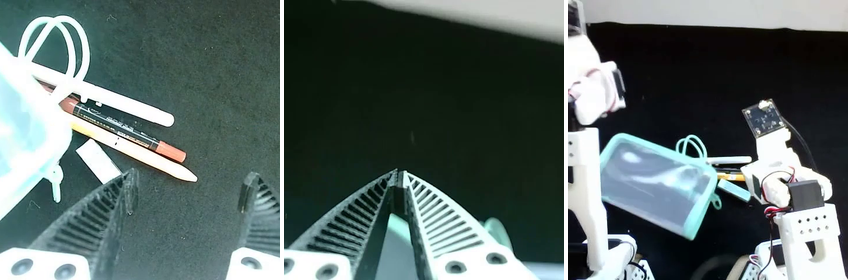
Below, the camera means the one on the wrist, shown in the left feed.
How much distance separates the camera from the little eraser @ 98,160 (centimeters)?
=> 21.9
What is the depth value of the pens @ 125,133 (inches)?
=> 8.8
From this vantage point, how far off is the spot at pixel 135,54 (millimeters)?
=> 242
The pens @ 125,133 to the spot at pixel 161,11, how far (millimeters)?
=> 122
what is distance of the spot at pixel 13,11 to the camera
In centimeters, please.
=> 23.8
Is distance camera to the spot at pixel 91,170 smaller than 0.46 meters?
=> yep
